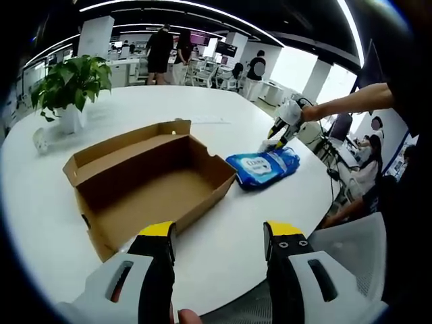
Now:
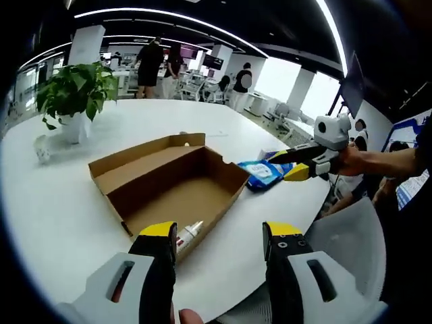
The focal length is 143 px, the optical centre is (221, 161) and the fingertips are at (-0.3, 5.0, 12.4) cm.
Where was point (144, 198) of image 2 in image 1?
[120, 190]
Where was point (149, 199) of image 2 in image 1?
[125, 192]
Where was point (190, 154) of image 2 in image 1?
[168, 143]
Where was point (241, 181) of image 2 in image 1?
[227, 176]
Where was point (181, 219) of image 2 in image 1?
[160, 215]
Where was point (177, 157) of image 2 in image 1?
[153, 147]
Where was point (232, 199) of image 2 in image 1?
[212, 196]
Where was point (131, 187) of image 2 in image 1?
[101, 179]
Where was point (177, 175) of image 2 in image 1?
[157, 166]
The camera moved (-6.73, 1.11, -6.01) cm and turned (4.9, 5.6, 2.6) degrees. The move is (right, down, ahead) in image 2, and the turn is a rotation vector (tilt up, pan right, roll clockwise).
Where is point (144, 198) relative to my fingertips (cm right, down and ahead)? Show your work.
Match in image 1: (120, 190)
Lens distortion: too large to triangulate
Estimated depth ≈ 27.5 cm
Right of the camera ≈ -16.9 cm
Down from the camera ≈ 8.2 cm
From the fingertips = (right, down, depth) − fingertips = (-16.9, 8.2, 27.5) − (-0.3, 5.0, 12.4) = (-16.6, 3.2, 15.1) cm
Would the fingertips close on that exact spot? no
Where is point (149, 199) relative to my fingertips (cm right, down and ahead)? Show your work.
Match in image 1: (125, 192)
Lens distortion: too large to triangulate
Estimated depth ≈ 29.1 cm
Right of the camera ≈ -16.6 cm
Down from the camera ≈ 8.8 cm
From the fingertips = (right, down, depth) − fingertips = (-16.6, 8.8, 29.1) − (-0.3, 5.0, 12.4) = (-16.3, 3.8, 16.7) cm
Would the fingertips close on that exact spot? no
